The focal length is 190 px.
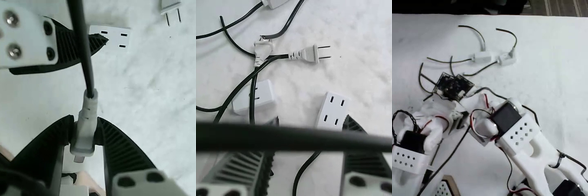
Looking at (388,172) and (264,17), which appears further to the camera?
(264,17)

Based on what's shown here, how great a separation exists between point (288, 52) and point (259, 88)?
0.175ft

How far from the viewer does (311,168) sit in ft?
0.58

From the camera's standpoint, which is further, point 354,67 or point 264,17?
point 264,17

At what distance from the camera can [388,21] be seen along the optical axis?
194mm

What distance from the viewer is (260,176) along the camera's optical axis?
3.35 inches

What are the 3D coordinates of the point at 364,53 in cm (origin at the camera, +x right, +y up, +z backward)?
(7.2, 4.5, -19.0)

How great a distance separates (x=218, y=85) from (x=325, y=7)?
0.15 meters

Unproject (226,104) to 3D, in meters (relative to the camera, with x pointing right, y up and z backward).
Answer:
(-0.067, -0.007, -0.187)

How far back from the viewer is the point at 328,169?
0.18 meters

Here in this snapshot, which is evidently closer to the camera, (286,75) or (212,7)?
(286,75)

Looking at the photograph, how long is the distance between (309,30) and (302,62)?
0.120 feet

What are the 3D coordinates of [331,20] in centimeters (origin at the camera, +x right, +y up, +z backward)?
(4.1, 8.5, -20.1)

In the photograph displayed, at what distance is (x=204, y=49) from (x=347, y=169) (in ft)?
0.70

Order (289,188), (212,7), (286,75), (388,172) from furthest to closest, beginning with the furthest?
(212,7) > (286,75) > (289,188) > (388,172)

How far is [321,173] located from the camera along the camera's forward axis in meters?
0.18

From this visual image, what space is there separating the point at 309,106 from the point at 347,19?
0.10m

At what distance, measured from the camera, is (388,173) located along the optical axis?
0.08 m

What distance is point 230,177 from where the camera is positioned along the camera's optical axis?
3.20 inches

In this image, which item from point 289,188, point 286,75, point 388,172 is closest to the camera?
point 388,172

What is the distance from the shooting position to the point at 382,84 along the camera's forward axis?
0.18 meters

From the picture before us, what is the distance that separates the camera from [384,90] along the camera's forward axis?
18.3cm
